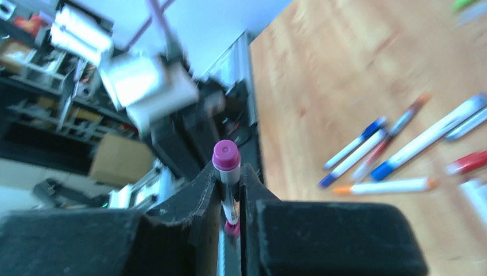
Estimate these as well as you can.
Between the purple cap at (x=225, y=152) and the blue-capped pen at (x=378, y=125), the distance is 30.6 centimetres.
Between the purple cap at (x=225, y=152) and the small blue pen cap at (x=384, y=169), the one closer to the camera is the purple cap.
